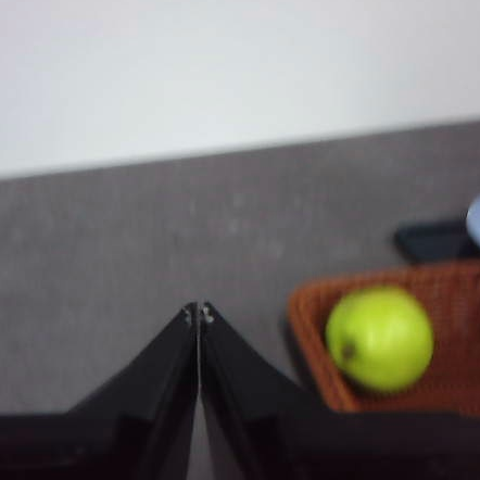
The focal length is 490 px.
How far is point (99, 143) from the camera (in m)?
0.832
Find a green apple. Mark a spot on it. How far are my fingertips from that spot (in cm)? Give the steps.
Where the fingertips would meet: at (197, 319), depth ~ 13.3 cm
Green apple: at (379, 333), depth ~ 34.1 cm
Ahead = object depth - fingertip depth = 34.1 - 13.3 = 20.8 cm
Right of the fingertips ~ 12.5 cm
Down from the fingertips ~ 5.2 cm
Total distance = sqrt(ahead**2 + right**2 + down**2) = sqrt(20.8**2 + 12.5**2 + 5.2**2) = 24.8 cm
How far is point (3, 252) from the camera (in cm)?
62.5
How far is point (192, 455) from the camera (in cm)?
35.8
